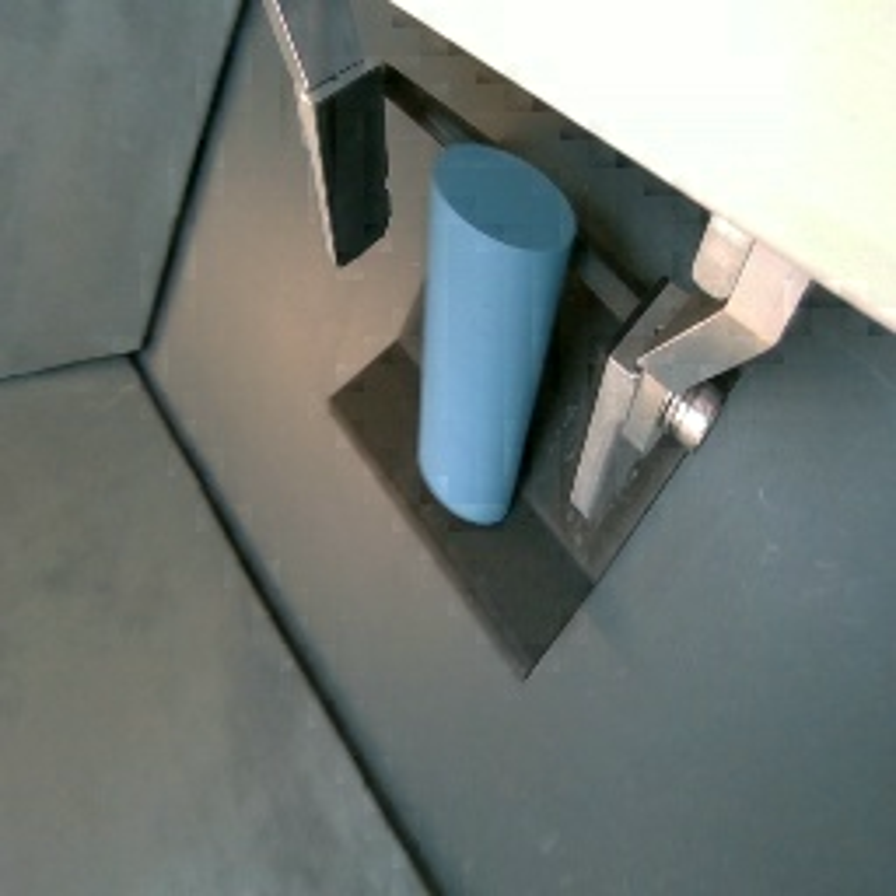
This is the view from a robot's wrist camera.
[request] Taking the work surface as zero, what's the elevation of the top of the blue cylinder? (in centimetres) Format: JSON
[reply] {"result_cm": 8.7}
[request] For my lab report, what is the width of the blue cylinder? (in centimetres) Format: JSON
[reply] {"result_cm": 3.9}
